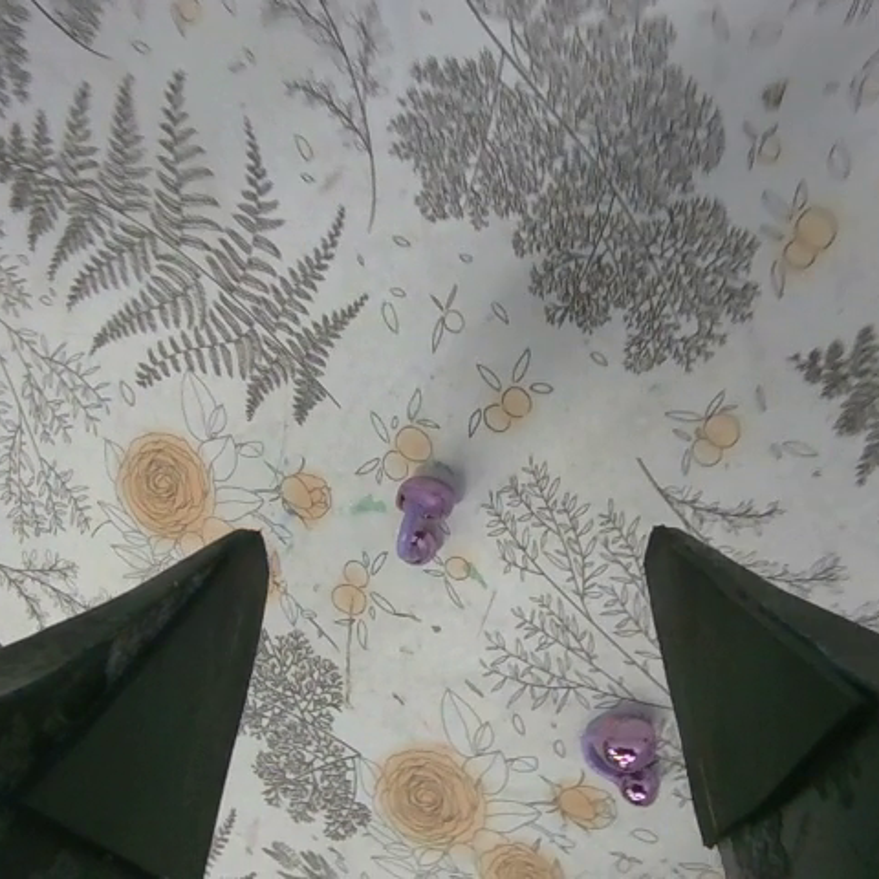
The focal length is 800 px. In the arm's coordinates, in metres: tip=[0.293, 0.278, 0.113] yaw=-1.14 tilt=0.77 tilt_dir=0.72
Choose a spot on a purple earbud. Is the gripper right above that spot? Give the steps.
Purple earbud: at (427, 495)
Where the gripper would land: (547, 463)
Error right in the image ≈ -0.035 m
Error up in the image ≈ -0.009 m
Image right, in the arm's axes = (cos(yaw), sin(yaw)) = (cos(-1.14), sin(-1.14)) = (0.418, -0.909)
Image up, in the arm's axes = (-sin(yaw), cos(yaw)) = (0.909, 0.418)
Move = error right × image right + error up × image up = -0.035 × (0.418, -0.909) + (-0.009) × (0.909, 0.418) = (-0.023, 0.028) m
New position = tip + move = (0.293, 0.278) + (-0.023, 0.028) = (0.270, 0.306) m
Length of the move = √((-0.023)² + 0.028²) = 0.036 m
Lined up (within 0.02 m)? 0.036 ≥ 0.02, so no
